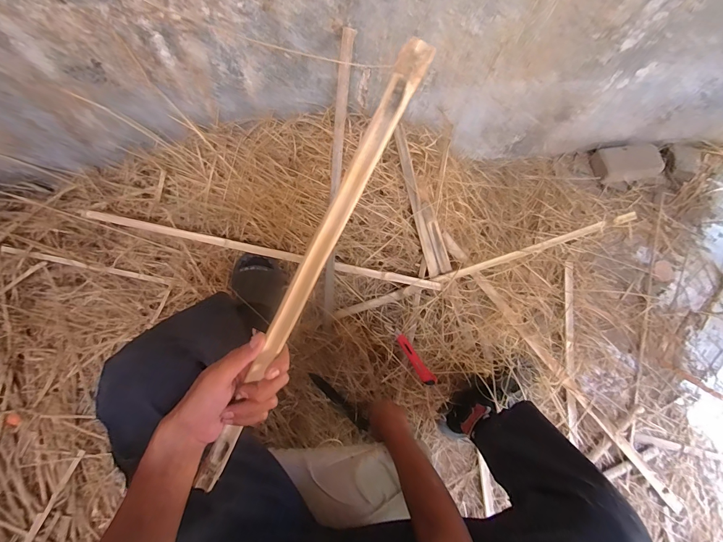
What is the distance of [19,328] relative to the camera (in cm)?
85.1

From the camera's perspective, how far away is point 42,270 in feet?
2.901

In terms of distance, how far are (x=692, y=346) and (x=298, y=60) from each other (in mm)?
1314

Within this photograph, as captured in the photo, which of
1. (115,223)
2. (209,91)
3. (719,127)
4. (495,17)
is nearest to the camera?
(495,17)

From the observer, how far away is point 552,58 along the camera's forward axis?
814 mm

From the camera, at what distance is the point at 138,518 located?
352 millimetres

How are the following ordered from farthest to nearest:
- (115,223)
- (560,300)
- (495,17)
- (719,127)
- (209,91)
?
(719,127) > (560,300) > (115,223) > (209,91) > (495,17)

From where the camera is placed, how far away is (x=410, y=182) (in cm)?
87.3

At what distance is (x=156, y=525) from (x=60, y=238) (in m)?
0.848

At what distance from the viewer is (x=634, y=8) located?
0.720 m

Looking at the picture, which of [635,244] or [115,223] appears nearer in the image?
[115,223]

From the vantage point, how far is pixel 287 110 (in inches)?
34.23

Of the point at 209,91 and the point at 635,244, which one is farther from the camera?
the point at 635,244

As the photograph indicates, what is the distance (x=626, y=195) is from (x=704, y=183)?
0.285m

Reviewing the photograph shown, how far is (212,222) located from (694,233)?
1.489 m

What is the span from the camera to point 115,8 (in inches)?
23.92

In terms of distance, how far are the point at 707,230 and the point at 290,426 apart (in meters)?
1.427

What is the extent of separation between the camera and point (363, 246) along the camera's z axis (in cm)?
89.2

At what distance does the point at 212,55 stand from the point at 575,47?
0.811 metres

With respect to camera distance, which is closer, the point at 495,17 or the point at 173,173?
the point at 495,17

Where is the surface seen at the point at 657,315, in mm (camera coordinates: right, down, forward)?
(871, 130, 1011)

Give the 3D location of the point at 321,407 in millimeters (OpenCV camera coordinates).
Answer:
(-101, 341, 862)

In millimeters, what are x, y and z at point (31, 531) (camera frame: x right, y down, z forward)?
(-699, 553, 728)
